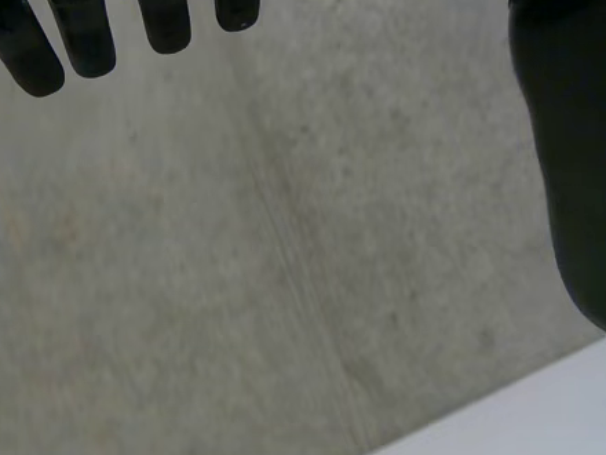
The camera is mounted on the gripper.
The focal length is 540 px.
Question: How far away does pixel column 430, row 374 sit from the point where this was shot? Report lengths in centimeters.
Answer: About 74.1 cm from the camera.

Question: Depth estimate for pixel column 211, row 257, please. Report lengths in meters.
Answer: That's 0.670 m.

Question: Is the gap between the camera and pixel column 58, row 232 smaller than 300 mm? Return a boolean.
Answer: false

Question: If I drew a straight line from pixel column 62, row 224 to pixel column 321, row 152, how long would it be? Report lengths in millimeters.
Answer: About 337 mm.

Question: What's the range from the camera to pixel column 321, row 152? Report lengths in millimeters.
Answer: Its depth is about 712 mm.

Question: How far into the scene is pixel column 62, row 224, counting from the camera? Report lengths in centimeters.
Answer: It's 62.4 cm away.

